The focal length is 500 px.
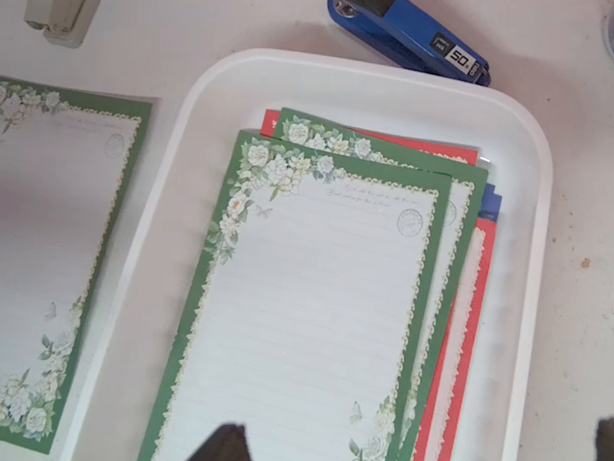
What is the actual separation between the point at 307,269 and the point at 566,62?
10.02 inches

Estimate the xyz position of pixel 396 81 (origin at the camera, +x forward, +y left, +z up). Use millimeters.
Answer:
(322, -60, 93)

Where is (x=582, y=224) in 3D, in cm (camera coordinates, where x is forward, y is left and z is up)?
(33.3, -20.1, 0.2)

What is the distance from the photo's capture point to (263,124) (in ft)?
1.366

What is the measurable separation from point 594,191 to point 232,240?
276 millimetres

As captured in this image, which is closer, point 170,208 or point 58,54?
point 170,208

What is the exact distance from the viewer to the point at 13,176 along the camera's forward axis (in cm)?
48.4

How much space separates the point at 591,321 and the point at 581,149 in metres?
0.119

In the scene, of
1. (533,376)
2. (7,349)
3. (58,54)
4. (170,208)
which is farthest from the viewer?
(58,54)

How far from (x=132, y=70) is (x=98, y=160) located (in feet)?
0.255

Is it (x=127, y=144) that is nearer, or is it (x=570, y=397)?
(x=570, y=397)

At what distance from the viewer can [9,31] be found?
1.694 feet

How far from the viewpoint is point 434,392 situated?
0.347m

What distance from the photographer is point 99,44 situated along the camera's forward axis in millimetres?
487

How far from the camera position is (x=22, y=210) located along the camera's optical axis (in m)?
0.475

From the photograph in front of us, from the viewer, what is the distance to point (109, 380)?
1.193 ft

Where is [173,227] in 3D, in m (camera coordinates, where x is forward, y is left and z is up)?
(0.383, 0.086, 0.005)

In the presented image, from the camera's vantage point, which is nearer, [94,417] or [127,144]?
[94,417]

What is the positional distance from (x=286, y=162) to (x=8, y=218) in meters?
0.232

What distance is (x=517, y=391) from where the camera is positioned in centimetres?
28.2

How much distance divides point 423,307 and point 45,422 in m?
0.284

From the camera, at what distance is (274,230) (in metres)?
0.403

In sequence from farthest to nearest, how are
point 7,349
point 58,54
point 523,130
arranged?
1. point 58,54
2. point 7,349
3. point 523,130
